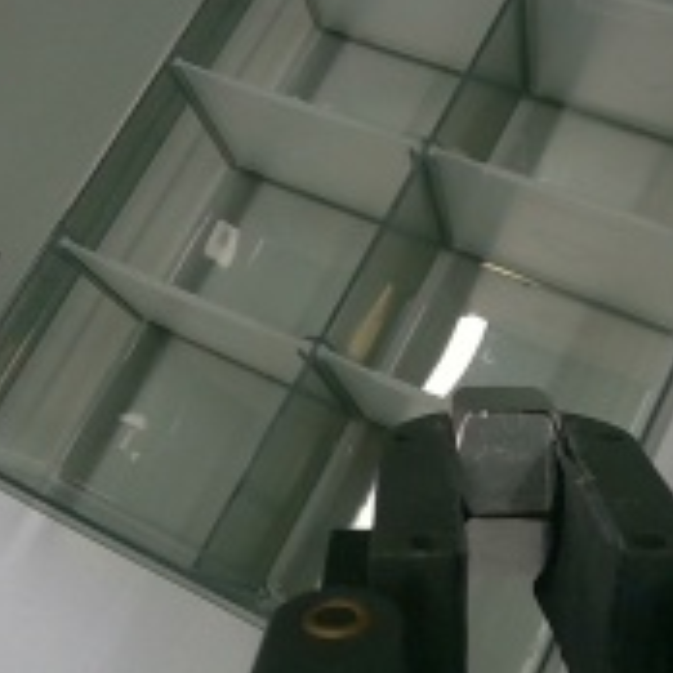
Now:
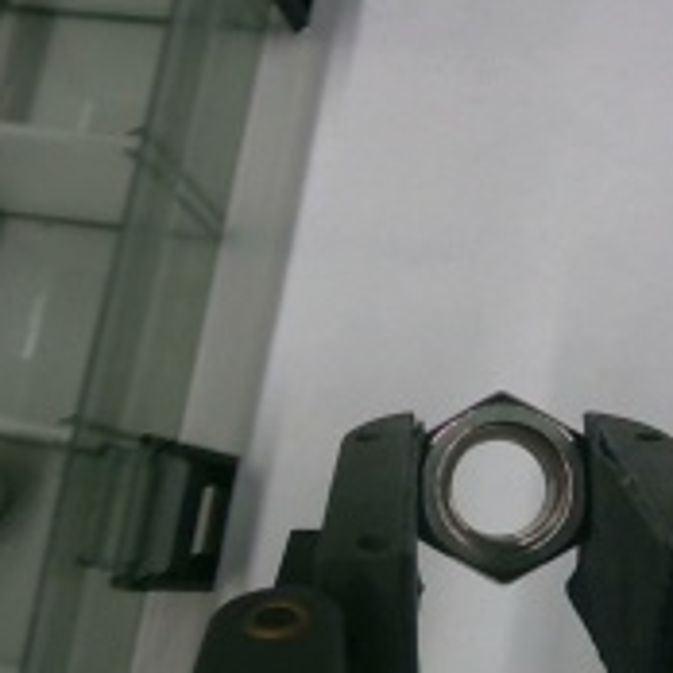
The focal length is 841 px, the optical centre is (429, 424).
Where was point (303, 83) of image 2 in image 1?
out of view
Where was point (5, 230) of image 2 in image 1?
[484, 278]
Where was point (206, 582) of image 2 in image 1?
hidden
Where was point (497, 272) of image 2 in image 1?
out of view
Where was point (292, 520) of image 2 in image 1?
out of view
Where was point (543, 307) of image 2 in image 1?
out of view
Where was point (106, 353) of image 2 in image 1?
[655, 422]
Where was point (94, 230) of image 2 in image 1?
[566, 299]
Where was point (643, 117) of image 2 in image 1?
out of view
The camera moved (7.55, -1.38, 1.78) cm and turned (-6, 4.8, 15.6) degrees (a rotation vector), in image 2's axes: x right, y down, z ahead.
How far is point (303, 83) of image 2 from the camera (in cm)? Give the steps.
In image 1: out of view, so can't triangulate
Estimated depth ≈ 17.9 cm
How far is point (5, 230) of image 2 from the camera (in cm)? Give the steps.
In image 1: (484, 278)
Lens distortion: small
With the camera's turn undone = (484, 278) rotated by (6, -4.8, -15.6) degrees = (360, 186)
Disparity in x = 360 − 5 = 355 px
Pixels from centre = 360 − 429 = -69 px
Depth = (focal length × move right − pixels from centre × move ahead) / disparity = (841 × 7.55 − (-69) × 1.78) / 355 = (6349.55 − (-122.82)) / 355 = 6472.37 / 355 = 18.2 cm
